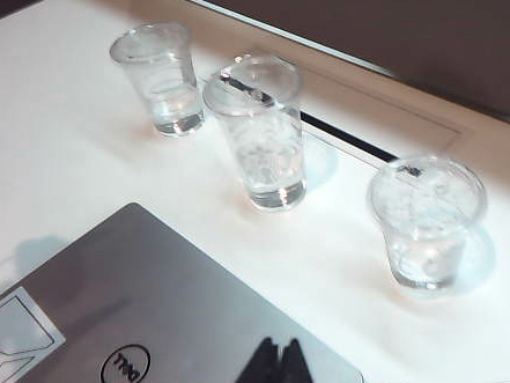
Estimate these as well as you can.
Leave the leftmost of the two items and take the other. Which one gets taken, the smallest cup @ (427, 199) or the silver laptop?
the smallest cup

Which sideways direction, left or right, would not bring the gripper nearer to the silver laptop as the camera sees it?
right

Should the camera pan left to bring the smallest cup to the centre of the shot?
no

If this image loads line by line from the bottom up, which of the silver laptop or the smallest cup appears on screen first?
the silver laptop

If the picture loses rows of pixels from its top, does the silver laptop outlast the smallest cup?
yes

